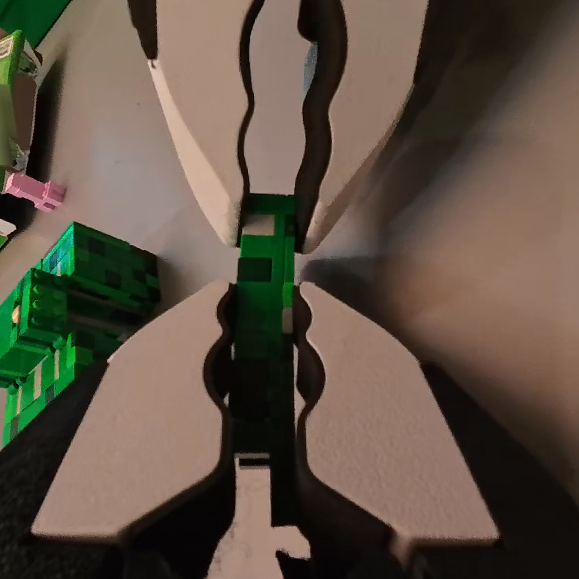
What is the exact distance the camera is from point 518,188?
5.23 inches

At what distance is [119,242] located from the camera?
23.2 cm

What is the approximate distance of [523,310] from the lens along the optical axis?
12.1 centimetres

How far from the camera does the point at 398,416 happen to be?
3.25 inches

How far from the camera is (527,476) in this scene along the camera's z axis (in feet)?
0.237

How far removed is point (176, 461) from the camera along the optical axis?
7.0 centimetres

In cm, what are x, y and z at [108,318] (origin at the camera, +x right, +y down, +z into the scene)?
(-9.5, 1.6, 22.6)

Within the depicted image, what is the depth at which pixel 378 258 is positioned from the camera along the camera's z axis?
6.09 inches

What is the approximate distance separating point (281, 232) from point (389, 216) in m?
0.041

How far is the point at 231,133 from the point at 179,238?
0.416 ft

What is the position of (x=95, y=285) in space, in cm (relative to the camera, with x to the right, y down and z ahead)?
(-9.4, -0.1, 21.0)

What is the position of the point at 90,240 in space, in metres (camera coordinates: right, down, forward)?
(-0.099, -0.023, 0.217)

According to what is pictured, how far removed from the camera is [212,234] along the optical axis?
0.727 feet

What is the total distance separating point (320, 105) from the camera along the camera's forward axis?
0.420 feet
